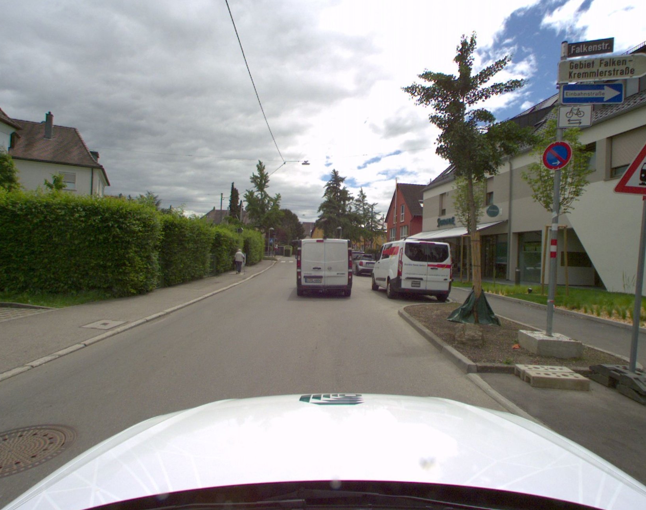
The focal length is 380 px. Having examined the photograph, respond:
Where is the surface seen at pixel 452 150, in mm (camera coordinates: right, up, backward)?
(2634, 2094, -7710)

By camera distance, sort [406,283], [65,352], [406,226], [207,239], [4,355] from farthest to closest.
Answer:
1. [406,226]
2. [207,239]
3. [406,283]
4. [65,352]
5. [4,355]

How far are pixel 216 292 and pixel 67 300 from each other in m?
5.09

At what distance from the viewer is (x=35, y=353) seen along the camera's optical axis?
545 centimetres

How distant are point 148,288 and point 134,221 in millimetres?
2487

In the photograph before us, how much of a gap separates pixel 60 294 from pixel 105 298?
104 centimetres

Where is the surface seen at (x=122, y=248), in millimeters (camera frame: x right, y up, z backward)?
(-5540, 179, -10581)

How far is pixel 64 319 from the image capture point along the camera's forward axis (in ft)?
24.7

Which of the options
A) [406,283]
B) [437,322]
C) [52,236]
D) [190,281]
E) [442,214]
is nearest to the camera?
[437,322]

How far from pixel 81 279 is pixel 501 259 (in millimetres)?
20917

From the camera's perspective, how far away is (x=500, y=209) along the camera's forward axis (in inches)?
869

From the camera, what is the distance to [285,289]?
48.7ft

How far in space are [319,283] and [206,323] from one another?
184 inches

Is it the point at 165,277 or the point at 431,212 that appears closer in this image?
the point at 165,277

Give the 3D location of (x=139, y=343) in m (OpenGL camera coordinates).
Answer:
(-3.03, -1.44, -6.33)

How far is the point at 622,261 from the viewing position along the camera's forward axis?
14.6 m

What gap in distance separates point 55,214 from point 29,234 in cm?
76

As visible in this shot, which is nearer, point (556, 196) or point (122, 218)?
point (122, 218)

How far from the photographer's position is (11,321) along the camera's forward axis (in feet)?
23.1

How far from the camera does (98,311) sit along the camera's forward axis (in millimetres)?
8576

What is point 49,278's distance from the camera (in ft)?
32.2

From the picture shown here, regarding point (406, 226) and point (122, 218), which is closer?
point (122, 218)

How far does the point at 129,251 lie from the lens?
10728mm
